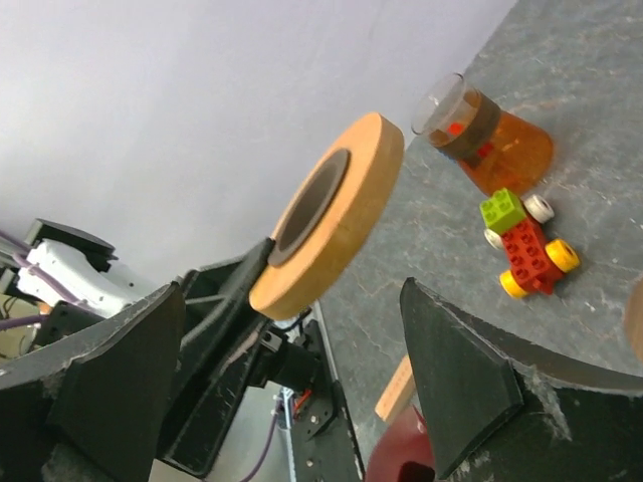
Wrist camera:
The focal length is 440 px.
> Distance of the spot at pixel 12,220 from the lens (centimetres)? Number only.
79.0
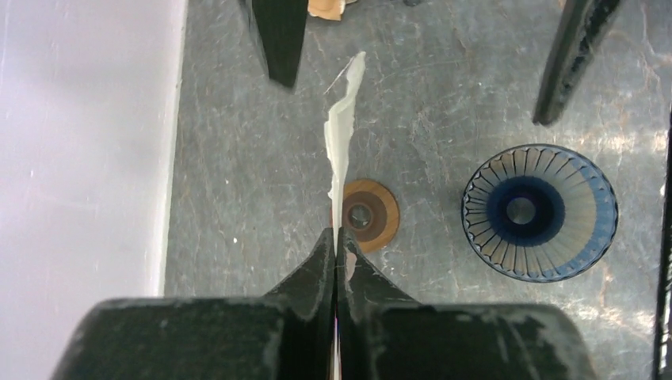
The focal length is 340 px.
> Distance of the spot at pixel 317,217 from the lens (centimetres)? Number only.
51.0
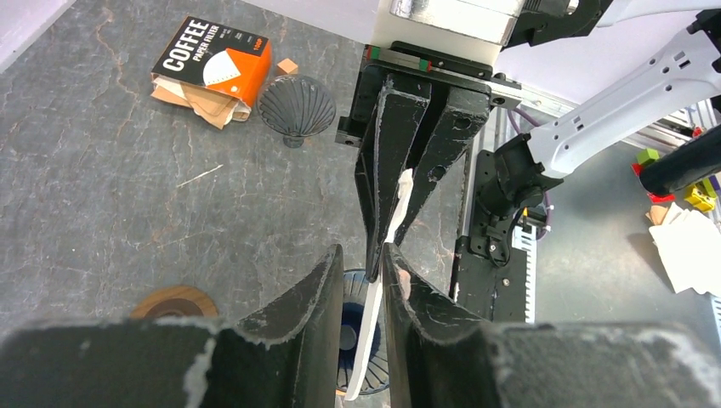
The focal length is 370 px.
> Distance of the spot at pixel 581,54 from the lens (centimetres)? Number only.
67.9
